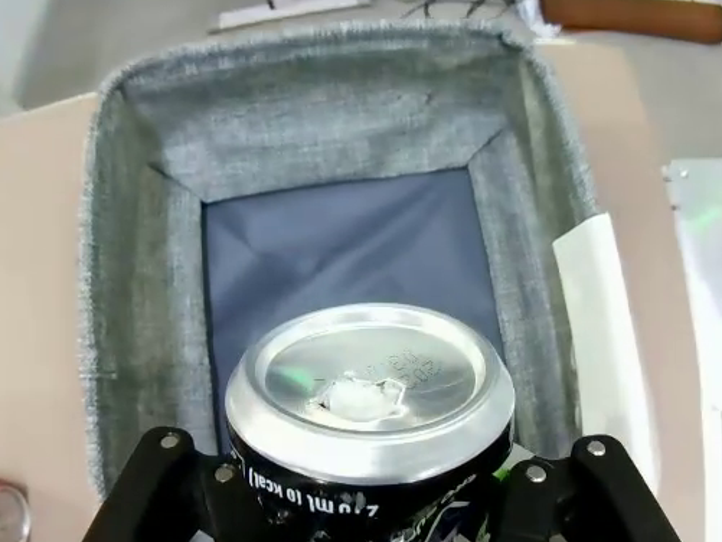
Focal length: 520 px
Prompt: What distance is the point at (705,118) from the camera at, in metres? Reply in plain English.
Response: Measured from the camera, the point at (705,118) is 0.968 m away.

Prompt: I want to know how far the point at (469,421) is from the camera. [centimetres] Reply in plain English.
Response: From where the picture was taken, the point at (469,421) is about 10.7 cm away.

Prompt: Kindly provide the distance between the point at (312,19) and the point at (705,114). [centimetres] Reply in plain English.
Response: The distance from the point at (312,19) to the point at (705,114) is 94.9 cm.

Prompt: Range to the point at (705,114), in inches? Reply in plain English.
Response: The range from the camera to the point at (705,114) is 38.3 in.

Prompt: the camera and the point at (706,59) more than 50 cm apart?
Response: Yes.

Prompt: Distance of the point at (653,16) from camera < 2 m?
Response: Yes.

